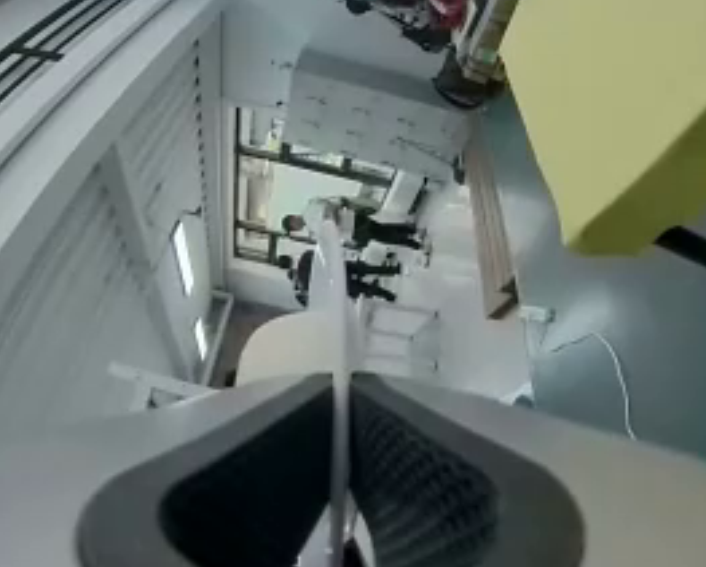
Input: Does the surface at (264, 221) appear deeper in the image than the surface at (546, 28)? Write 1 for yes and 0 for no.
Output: 1
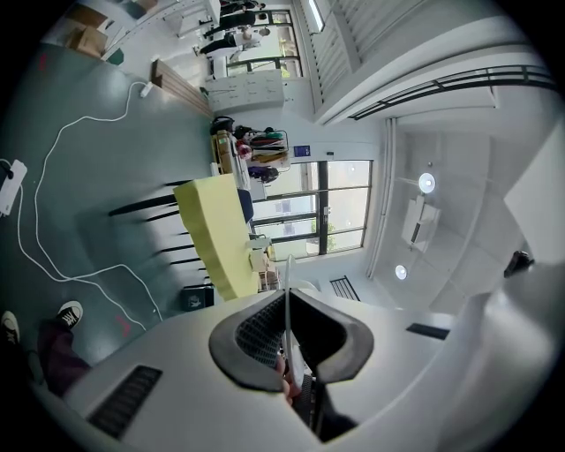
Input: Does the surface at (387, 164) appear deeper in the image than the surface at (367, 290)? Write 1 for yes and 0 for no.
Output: 0
